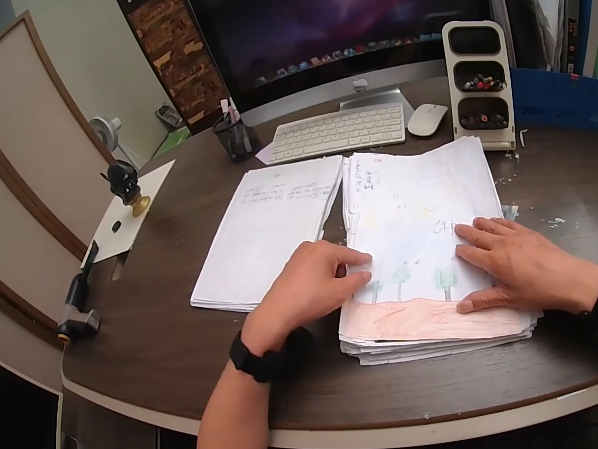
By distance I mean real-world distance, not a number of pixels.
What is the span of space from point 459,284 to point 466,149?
0.214 m

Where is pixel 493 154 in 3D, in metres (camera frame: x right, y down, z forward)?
(0.314, -0.128, 0.442)

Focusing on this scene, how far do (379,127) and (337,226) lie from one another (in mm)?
232

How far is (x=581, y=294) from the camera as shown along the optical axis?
0.611 ft

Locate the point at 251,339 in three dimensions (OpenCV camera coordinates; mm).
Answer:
(-47, 102, 272)

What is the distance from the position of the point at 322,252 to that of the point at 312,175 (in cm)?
26.9

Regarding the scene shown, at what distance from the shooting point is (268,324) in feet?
0.895

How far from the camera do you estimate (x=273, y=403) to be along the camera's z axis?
12.97 inches

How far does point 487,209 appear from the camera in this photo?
34.5 centimetres

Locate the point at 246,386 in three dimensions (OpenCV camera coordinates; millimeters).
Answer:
(-58, 149, 268)

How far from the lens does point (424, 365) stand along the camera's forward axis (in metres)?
0.288

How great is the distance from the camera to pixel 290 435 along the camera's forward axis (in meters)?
0.302

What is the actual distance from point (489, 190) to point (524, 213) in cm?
6.6

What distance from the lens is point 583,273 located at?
0.192m

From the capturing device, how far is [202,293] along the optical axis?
0.471m

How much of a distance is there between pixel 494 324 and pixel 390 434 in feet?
0.536

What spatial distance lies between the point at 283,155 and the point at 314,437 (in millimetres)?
504

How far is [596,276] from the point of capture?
184 mm
